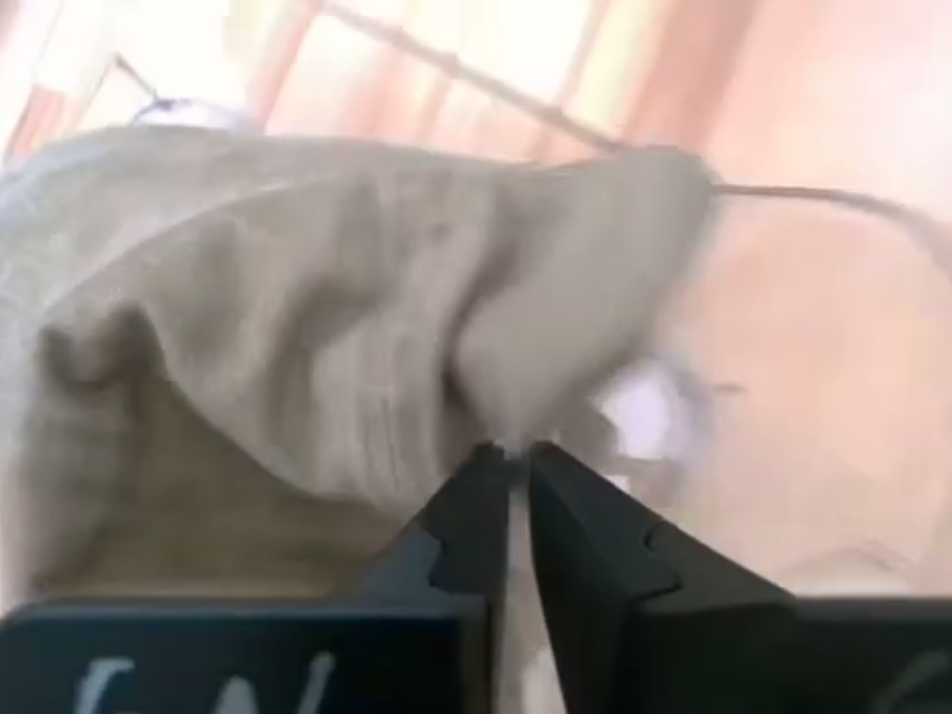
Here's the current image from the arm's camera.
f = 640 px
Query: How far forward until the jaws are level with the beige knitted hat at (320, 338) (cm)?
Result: 3.7 cm in the pointing direction.
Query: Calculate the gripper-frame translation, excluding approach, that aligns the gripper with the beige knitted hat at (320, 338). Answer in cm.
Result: Slide 4.1 cm to the left and 1.3 cm up.
